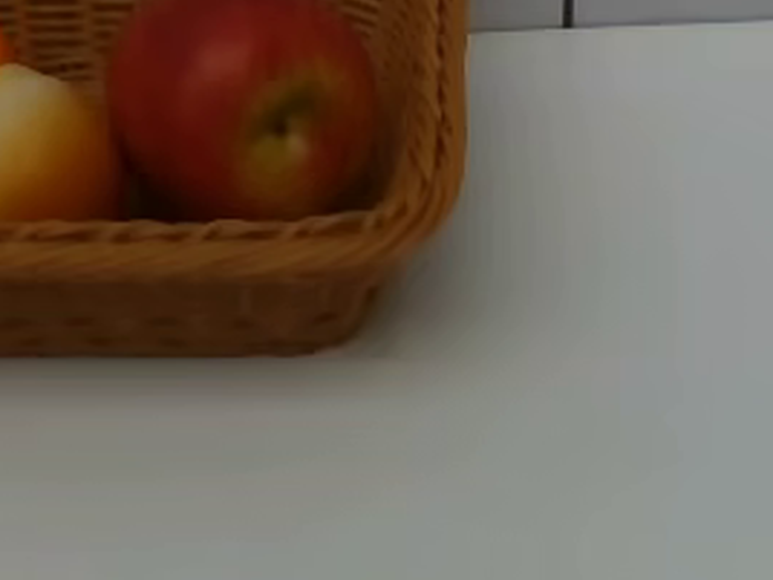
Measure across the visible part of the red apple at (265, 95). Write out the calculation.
True size ≈ 8.4 cm
Edge pixels: (108, 95), (376, 95)
Size in the image = 376 - 108 = 268 px
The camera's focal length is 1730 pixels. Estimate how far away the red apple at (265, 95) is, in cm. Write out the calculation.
Depth = focal length * true size / size in the image = 1730 * 8.4 / 268 = 54.2 cm
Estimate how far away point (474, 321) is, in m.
0.572
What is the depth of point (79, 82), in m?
0.633
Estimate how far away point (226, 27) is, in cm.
52.6
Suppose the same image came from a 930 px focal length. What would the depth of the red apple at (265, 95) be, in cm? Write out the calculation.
Depth = focal length * true size / size in the image = 930 * 8.4 / 268 = 29.1 cm
